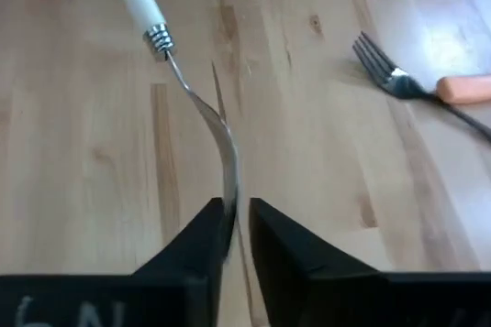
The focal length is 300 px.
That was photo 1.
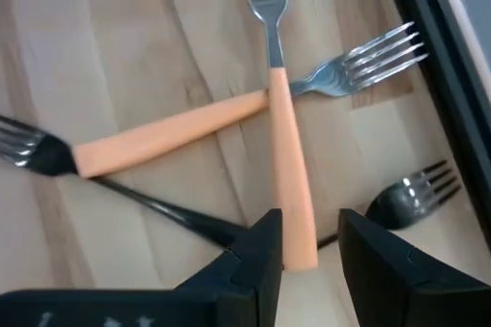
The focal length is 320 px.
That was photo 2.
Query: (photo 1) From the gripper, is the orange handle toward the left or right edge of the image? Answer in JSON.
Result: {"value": "right"}
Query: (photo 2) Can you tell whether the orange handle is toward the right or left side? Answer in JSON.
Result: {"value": "left"}
